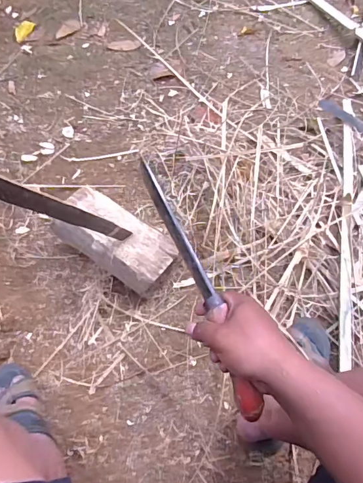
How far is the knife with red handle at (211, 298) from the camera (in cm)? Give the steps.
Endpoints: (148, 163), (256, 419)
Physical size ~ 33.8 cm
Size in the image = sqrt((256 - 148)**2 + (419 - 163)**2) = 278 px
Focal length ~ 420 px
Distance = focal length * physical size / size in the image = 420 * 33.8 / 278 = 51.1 cm
